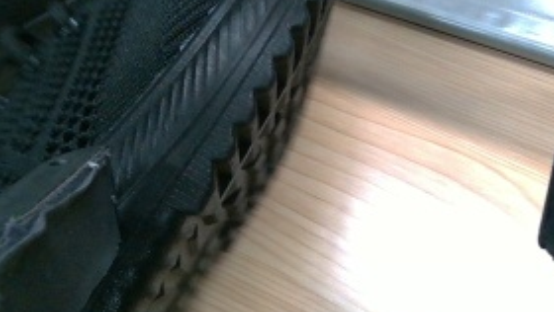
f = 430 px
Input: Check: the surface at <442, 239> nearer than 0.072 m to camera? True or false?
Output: false
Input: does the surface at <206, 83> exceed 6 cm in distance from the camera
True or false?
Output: true
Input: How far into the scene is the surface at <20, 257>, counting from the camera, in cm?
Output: It's 5.9 cm away.
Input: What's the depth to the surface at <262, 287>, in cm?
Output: Around 17.7 cm.
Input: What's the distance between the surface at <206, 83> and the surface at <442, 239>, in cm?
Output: 11.4 cm or so.
